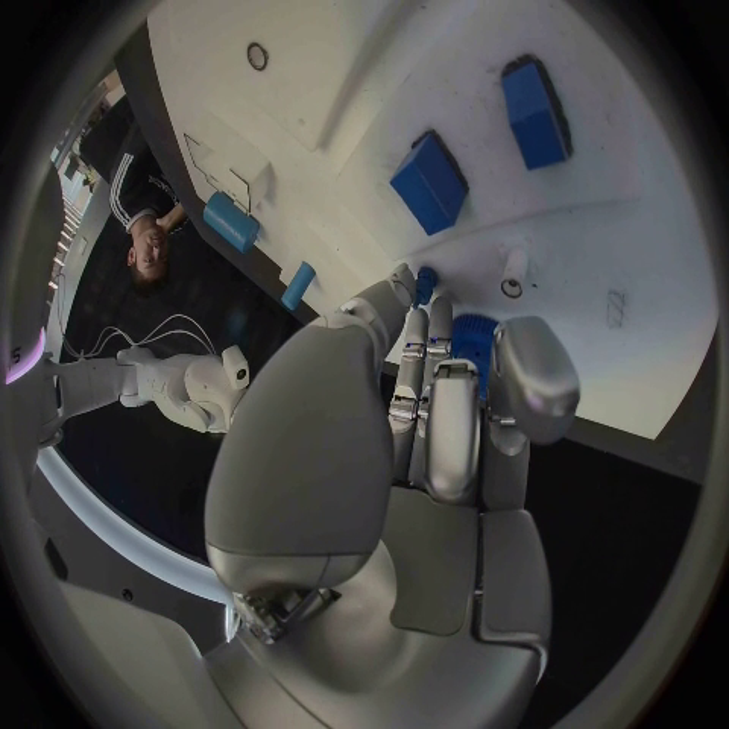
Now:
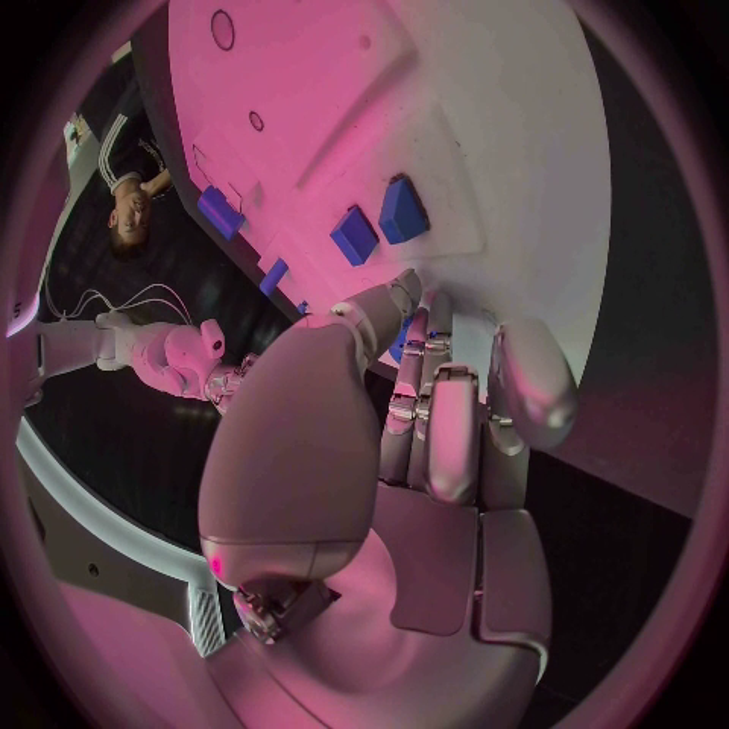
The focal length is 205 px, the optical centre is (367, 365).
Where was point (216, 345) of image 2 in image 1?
[240, 374]
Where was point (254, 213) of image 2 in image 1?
[268, 213]
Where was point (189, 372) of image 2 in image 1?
[212, 406]
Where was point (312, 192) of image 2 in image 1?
[344, 148]
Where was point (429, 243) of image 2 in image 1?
[556, 191]
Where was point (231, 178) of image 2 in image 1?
[233, 164]
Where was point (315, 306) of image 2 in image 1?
hidden
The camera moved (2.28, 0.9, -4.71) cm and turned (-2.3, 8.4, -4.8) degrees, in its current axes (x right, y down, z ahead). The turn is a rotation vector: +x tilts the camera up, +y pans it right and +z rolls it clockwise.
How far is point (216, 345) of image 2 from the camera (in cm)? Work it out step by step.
Match in image 1: (240, 374)
Lens distortion: too large to triangulate
Estimated depth ≈ 31.1 cm
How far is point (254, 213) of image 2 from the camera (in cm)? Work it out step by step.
Match in image 1: (268, 213)
Lens distortion: too large to triangulate
Estimated depth ≈ 18.6 cm
